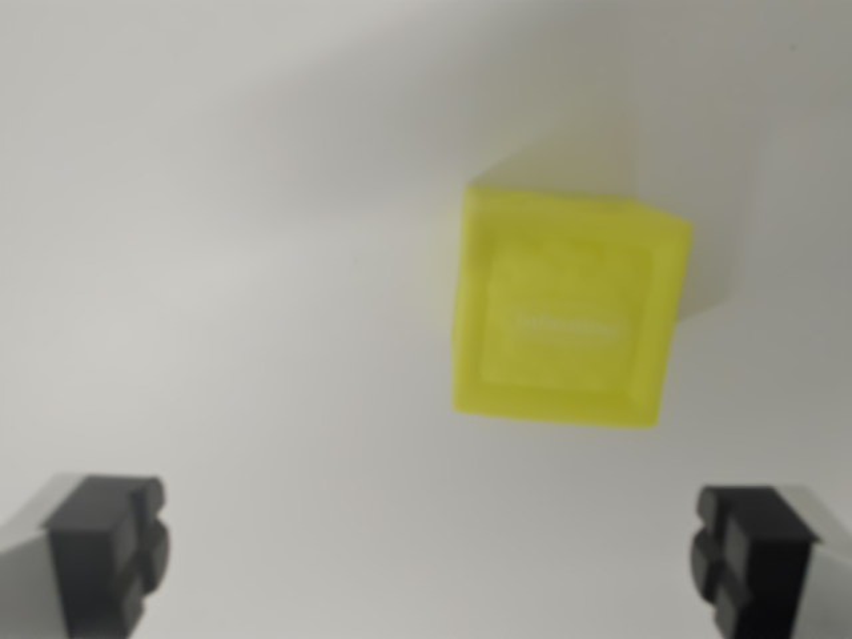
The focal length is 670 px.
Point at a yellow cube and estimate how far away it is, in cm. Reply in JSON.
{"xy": [569, 278], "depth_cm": 16.4}
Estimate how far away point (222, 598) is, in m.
0.255
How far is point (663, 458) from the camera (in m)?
0.237
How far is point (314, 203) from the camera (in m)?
0.211
